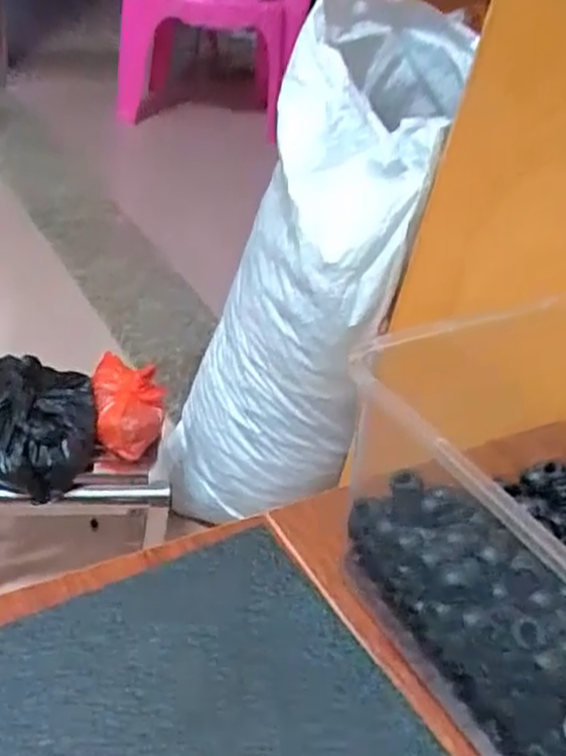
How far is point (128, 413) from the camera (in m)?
0.95
